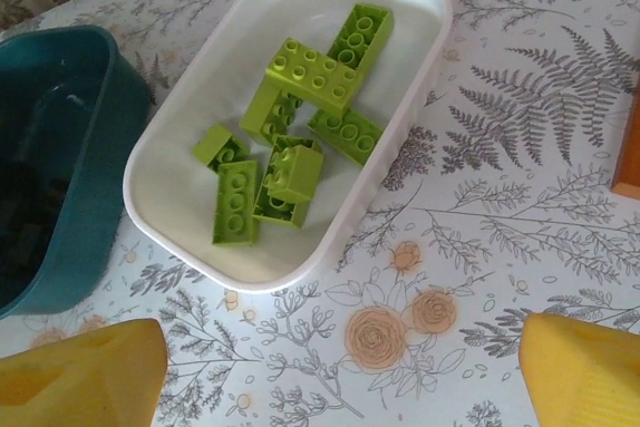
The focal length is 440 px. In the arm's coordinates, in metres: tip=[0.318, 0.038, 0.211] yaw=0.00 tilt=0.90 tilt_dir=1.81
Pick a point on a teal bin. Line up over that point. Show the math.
Teal bin: at (70, 100)
Where the gripper would land: (431, 359)
Offset right in the image ≈ -0.329 m
Offset up in the image ≈ 0.243 m
Image right, in the arm's axes = (cos(yaw), sin(yaw)) = (cos(0.00), sin(0.00)) = (1.000, 0.000)
Image up, in the arm's axes = (-sin(yaw), cos(yaw)) = (0.000, 1.000)
Move = offset right × image right + offset up × image up = -0.329 × (1.000, 0.000) + 0.243 × (0.000, 1.000) = (-0.329, 0.243) m
Goal = tip + move = (0.318, 0.038) + (-0.329, 0.243) = (-0.011, 0.281) m
Length of the move = √((-0.329)² + 0.243²) = 0.409 m
Lined up before the move (within 0.02 m)? 0.409 ≥ 0.02, so no
